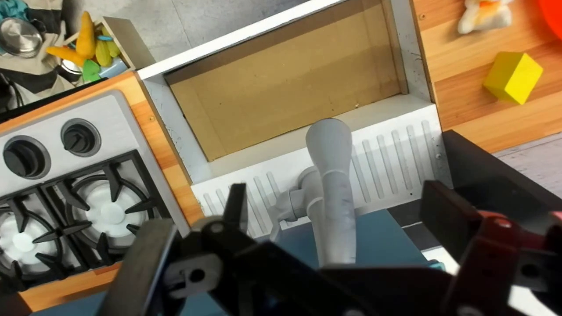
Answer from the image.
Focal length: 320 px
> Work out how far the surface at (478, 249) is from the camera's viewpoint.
9.6 cm
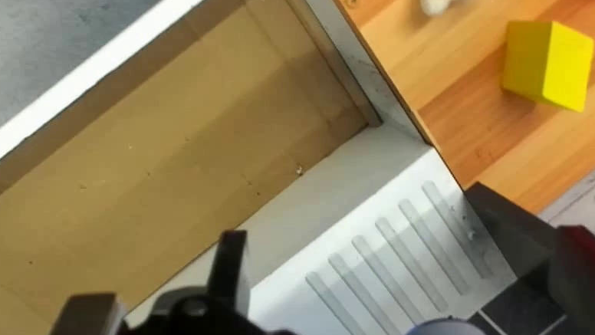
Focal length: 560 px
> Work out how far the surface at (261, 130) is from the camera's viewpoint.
41.3 cm
